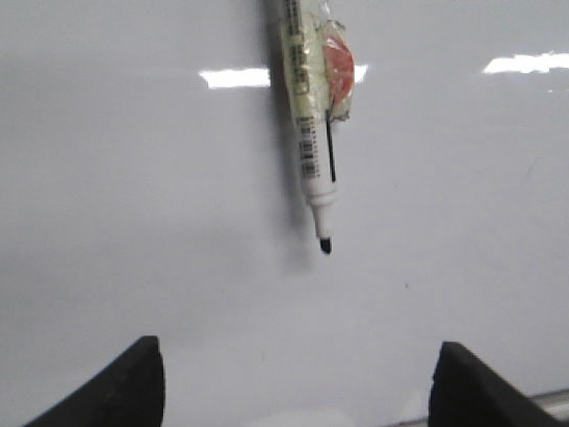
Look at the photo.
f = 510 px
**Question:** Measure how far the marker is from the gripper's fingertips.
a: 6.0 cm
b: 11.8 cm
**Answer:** b

